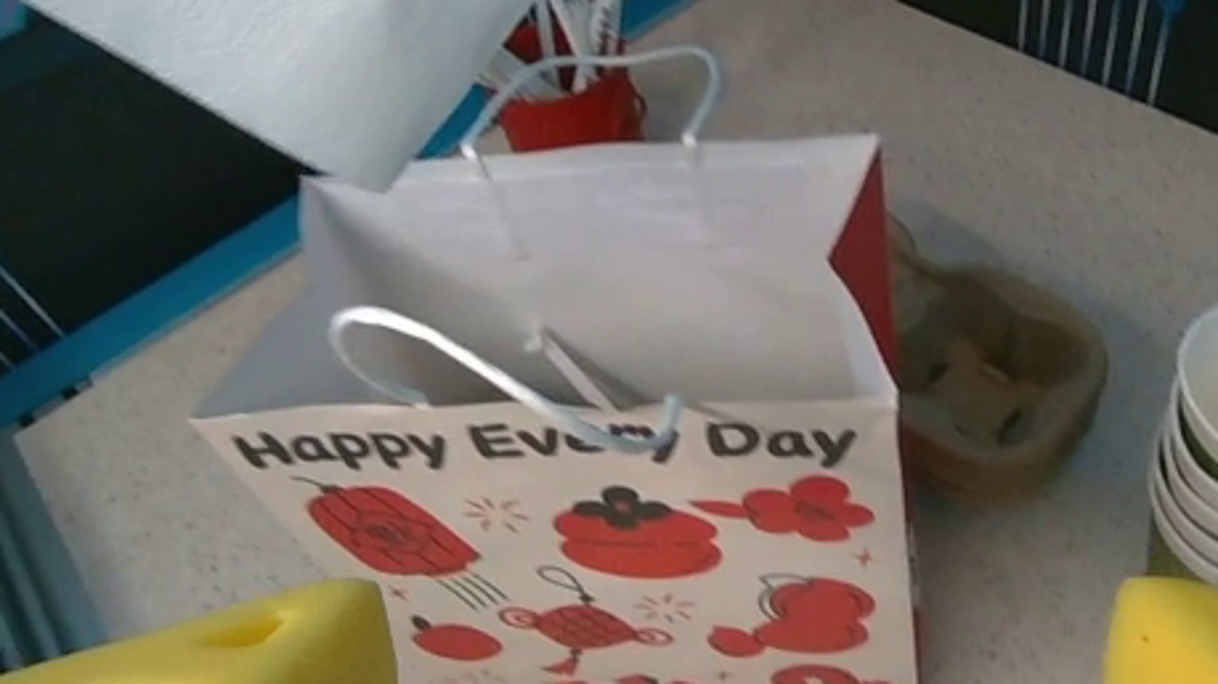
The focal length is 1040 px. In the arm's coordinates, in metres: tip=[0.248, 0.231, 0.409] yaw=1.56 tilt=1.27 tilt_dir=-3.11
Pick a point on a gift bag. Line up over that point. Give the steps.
Gift bag: at (624, 483)
Spot straight below the gripper: below the image
Offset right in the image ≈ -0.059 m
Offset up in the image ≈ 0.135 m
Image right, in the arm's axes = (cos(yaw), sin(yaw)) = (cos(1.56), sin(1.56)) = (0.011, 1.000)
Image up, in the arm's axes = (-sin(yaw), cos(yaw)) = (-1.000, 0.011)
Move = offset right · image right + offset up · image up = -0.059 · (0.011, 1.000) + 0.135 · (-1.000, 0.011) = (-0.136, -0.058) m
New position = tip + move = (0.248, 0.231) + (-0.136, -0.058) = (0.112, 0.173) m
Length of the move = √((-0.136)² + (-0.058)²) = 0.148 m
Already lined up (within 0.02 m)? 0.148 ≥ 0.02, so no
